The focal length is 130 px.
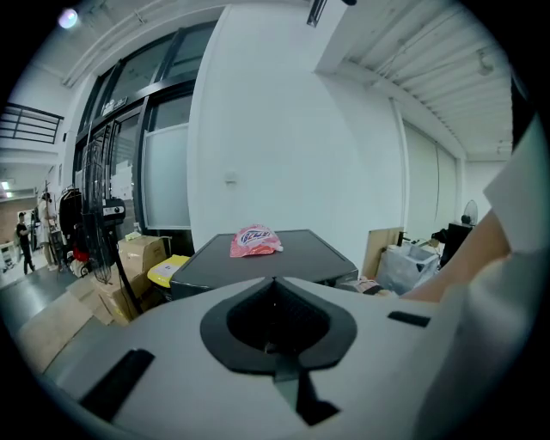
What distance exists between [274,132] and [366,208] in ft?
3.709

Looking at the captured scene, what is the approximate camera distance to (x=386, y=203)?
1173 millimetres

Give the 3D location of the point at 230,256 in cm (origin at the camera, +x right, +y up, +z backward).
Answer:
(-17.1, -15.6, -48.0)

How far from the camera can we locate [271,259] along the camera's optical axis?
454mm

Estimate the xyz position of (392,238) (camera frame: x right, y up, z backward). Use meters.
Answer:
(1.394, -0.258, -1.212)

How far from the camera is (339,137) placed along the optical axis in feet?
3.332

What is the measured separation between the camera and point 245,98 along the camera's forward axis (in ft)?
2.912

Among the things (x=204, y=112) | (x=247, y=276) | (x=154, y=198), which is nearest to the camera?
(x=247, y=276)

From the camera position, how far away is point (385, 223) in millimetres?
1208

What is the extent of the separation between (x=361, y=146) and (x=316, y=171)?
1.919ft

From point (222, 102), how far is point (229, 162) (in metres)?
0.587

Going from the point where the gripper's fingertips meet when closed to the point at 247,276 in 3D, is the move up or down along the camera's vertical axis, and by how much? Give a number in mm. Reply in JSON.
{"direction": "down", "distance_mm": 119}

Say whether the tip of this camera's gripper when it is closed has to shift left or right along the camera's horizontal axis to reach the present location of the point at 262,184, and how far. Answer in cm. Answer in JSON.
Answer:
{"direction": "left", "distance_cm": 10.5}

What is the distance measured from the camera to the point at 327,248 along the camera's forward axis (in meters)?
0.511

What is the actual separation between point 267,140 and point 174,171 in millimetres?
1139

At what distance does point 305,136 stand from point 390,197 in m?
1.164

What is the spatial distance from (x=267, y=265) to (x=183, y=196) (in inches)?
55.65

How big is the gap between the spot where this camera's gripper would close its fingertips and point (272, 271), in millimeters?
288

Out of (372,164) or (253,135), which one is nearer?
(253,135)

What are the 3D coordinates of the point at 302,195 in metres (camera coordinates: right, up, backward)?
(0.231, 0.179, -1.068)

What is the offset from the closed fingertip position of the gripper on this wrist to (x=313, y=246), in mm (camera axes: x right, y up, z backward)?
(163, -77, -441)

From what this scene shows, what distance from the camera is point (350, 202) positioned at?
112.1 cm

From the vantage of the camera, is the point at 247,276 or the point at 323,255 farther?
the point at 323,255

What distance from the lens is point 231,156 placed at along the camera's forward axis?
38.18 inches

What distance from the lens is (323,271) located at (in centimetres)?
35.3

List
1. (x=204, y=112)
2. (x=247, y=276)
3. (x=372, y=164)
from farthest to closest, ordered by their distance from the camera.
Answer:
(x=372, y=164) > (x=204, y=112) > (x=247, y=276)

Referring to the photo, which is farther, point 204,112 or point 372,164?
point 372,164
